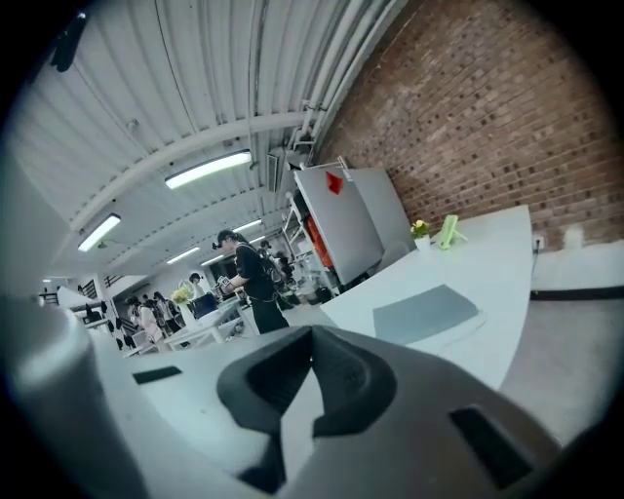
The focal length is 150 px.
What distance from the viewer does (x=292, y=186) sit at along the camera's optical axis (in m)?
3.543

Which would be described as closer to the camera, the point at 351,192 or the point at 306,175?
the point at 306,175

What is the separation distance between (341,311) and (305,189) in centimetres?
78.9

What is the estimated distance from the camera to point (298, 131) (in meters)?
1.809

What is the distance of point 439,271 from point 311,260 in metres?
2.537

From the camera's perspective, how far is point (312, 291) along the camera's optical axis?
2655 mm

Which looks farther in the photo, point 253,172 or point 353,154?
point 253,172

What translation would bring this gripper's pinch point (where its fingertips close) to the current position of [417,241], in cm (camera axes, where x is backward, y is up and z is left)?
(-61.2, 10.6, -58.8)

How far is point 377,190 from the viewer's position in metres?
1.276

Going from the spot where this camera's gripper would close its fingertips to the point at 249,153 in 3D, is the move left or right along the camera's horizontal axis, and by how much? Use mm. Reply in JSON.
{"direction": "left", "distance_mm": 870}

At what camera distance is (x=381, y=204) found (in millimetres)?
1268

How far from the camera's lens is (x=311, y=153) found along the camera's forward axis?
233.0 centimetres

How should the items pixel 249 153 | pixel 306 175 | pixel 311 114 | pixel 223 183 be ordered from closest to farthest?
pixel 306 175 → pixel 311 114 → pixel 249 153 → pixel 223 183

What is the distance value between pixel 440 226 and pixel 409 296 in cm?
122.2

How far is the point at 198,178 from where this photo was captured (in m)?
2.125

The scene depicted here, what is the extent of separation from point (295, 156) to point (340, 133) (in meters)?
0.907

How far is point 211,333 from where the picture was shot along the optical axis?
137.2 cm

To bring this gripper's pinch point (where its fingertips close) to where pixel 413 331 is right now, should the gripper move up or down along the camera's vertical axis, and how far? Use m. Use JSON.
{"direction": "down", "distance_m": 0.115}

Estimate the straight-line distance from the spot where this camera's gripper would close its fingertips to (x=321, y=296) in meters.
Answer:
2.576

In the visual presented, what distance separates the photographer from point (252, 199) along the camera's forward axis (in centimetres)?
368.0

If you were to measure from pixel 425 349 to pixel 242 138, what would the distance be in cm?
275.9

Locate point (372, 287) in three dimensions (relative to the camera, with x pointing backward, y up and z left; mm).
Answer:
(-597, -155, -256)

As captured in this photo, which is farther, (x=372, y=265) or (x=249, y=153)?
(x=249, y=153)

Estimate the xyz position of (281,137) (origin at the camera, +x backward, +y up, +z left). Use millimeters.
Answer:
(-2169, 1964, 551)

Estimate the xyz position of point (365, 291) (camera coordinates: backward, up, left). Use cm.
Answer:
(-58.4, -17.2, -21.7)

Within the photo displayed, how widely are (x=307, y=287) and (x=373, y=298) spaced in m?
2.327

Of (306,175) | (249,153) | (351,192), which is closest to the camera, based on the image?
(306,175)
